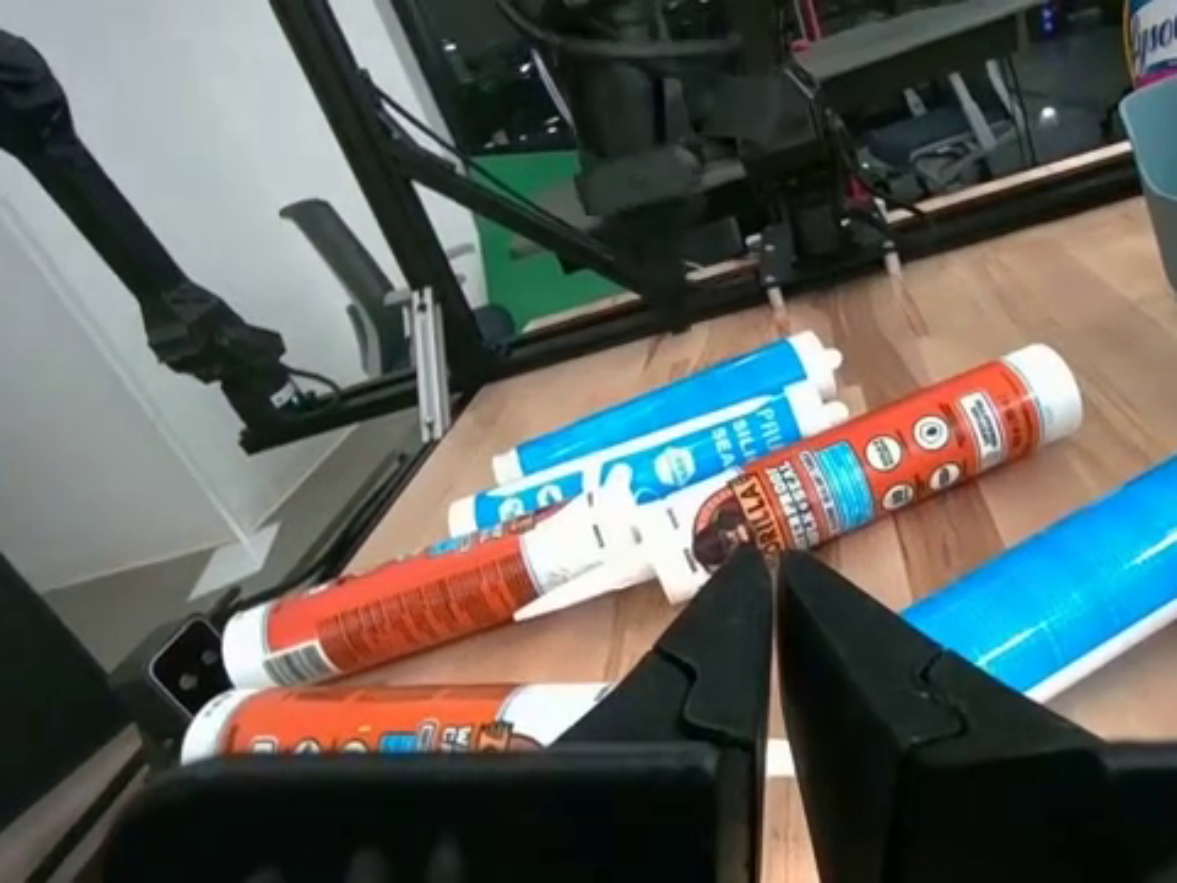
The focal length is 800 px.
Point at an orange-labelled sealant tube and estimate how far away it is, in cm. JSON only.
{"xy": [933, 440], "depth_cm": 36.6}
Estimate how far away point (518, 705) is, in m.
0.292
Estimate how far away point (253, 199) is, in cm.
302.5
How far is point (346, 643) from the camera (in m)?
0.413
